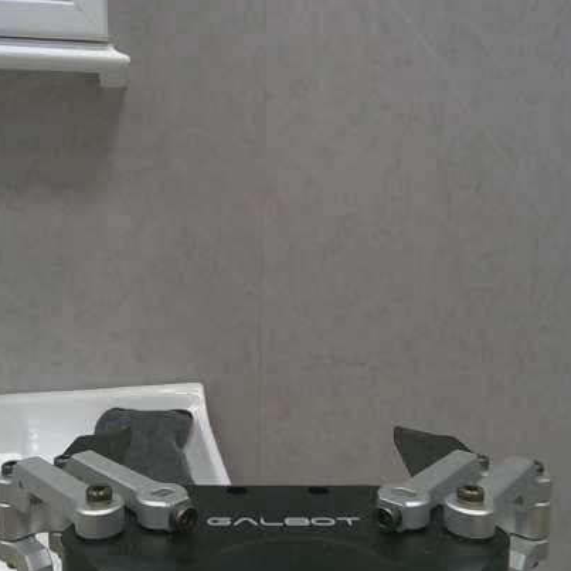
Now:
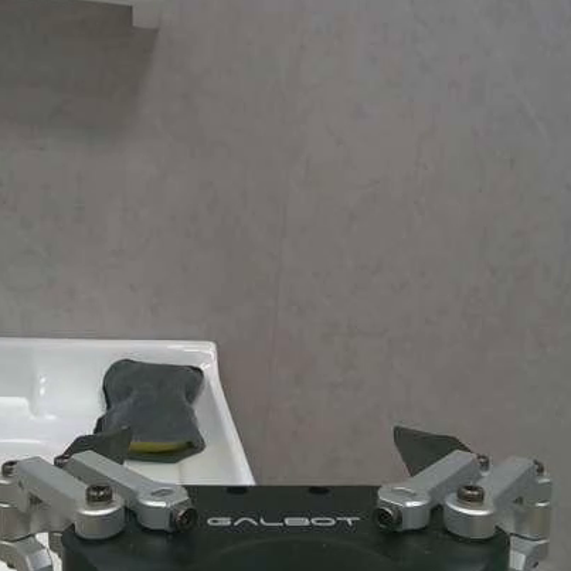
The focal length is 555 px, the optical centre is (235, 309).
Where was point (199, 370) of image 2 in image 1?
[188, 413]
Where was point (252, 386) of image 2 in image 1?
[242, 422]
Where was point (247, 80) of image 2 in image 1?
[214, 129]
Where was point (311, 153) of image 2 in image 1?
[282, 194]
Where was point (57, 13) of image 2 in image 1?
[26, 80]
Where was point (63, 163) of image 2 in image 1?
[41, 222]
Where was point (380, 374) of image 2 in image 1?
[366, 401]
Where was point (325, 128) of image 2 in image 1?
[293, 169]
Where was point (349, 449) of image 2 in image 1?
[342, 476]
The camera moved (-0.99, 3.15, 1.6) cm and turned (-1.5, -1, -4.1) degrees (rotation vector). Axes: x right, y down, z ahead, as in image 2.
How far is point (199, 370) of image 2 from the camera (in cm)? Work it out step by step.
Same point in image 1: (188, 413)
Lens distortion: small
Corrected for the turn = (188, 413) rotated by (1.5, 1, 4.1) degrees = (191, 395)
Parallax in y = 395 - 370 = 25 px
Pixels from centre = 395 - 309 = 86 px
Depth = (focal length · move down - pixels from centre · move ahead) / parallax = (555 · 3.15 - 86 · 1.6) / 25 = (1748.25 - 137.6) / 25 = 1610.65 / 25 = 64.4 cm
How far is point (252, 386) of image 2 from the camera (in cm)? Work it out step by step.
Same point in image 1: (242, 422)
Lens distortion: small
Corrected for the turn = (242, 422) rotated by (1.5, 1, 4.1) degrees = (244, 408)
Parallax in y = 408 - 386 = 22 px
Pixels from centre = 408 - 309 = 99 px
Depth = (focal length · move down - pixels from centre · move ahead) / parallax = (555 · 3.15 - 99 · 1.6) / 22 = (1748.25 - 158.4) / 22 = 1589.85 / 22 = 72.3 cm
